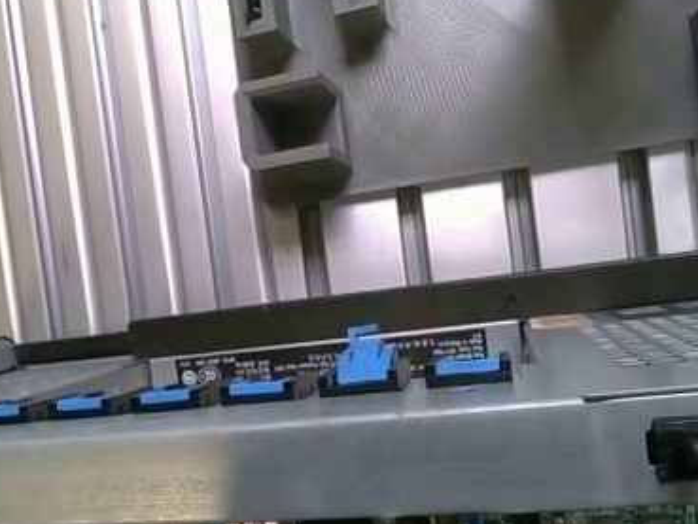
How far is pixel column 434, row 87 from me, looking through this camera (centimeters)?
28.7 centimeters

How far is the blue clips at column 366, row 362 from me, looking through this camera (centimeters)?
15.0 centimeters

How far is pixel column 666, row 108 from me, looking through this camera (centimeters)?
27.3 centimeters

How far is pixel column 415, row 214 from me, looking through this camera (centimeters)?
29.3 centimeters

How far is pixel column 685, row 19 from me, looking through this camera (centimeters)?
27.0 centimeters

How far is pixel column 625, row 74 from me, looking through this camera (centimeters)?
27.5 centimeters

